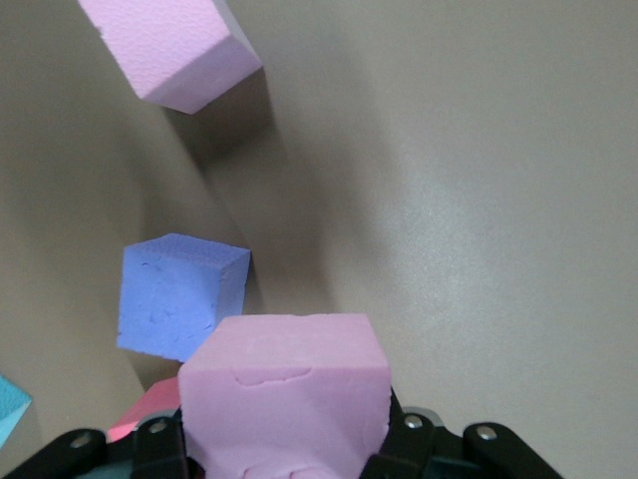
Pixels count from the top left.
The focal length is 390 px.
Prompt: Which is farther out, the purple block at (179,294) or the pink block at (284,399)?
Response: The purple block.

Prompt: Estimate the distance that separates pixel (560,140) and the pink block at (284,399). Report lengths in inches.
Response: Roughly 9 inches.

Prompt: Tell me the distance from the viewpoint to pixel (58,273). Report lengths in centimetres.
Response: Roughly 29 centimetres.

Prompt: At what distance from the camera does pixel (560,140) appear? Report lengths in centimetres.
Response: Roughly 24 centimetres.

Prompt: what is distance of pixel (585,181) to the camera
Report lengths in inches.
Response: Roughly 9 inches.

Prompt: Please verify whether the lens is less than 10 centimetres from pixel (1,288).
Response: No.

